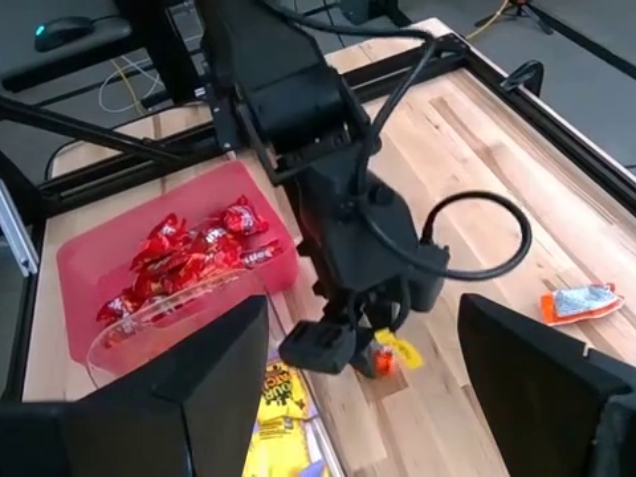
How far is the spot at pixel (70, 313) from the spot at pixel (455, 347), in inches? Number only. 16.5
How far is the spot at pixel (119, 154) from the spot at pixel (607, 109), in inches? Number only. 76.6
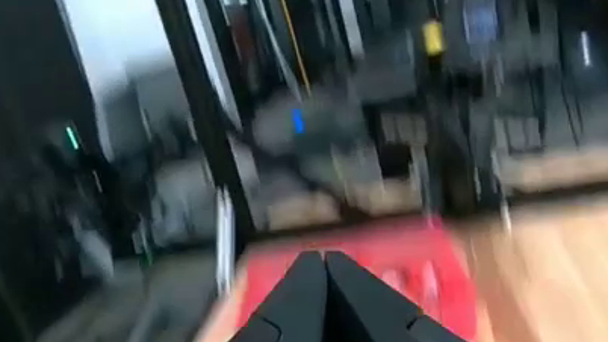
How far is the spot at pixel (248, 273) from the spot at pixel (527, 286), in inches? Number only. 13.3
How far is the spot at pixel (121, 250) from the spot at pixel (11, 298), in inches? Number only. 65.6
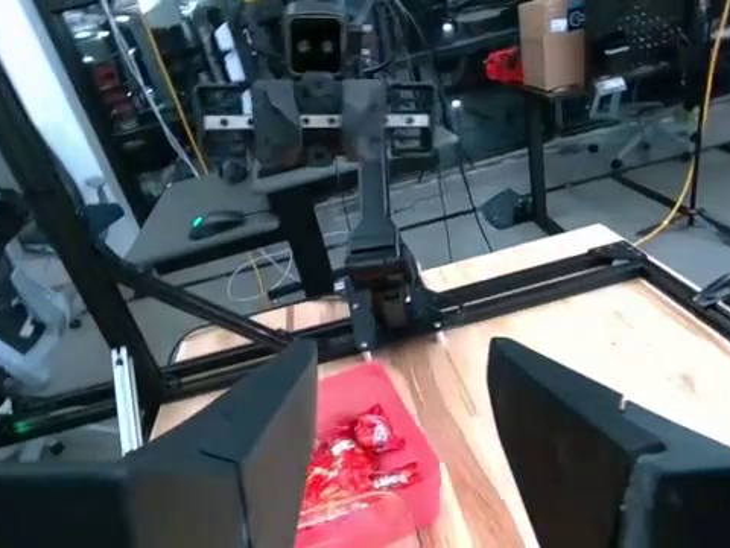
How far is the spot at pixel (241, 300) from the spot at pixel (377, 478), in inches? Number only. 88.7
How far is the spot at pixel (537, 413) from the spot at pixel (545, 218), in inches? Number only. 112.8
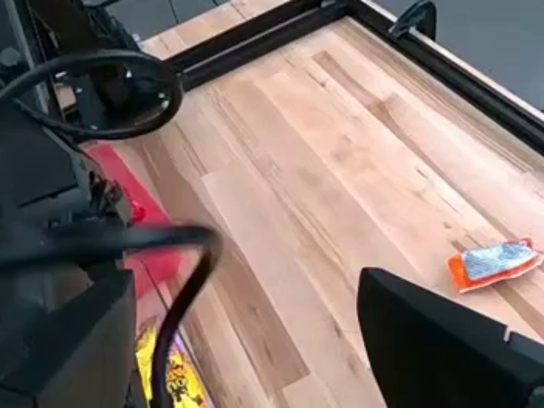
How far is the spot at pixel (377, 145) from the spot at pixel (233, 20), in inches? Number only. 14.5
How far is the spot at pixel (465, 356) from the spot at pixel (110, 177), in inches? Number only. 22.7
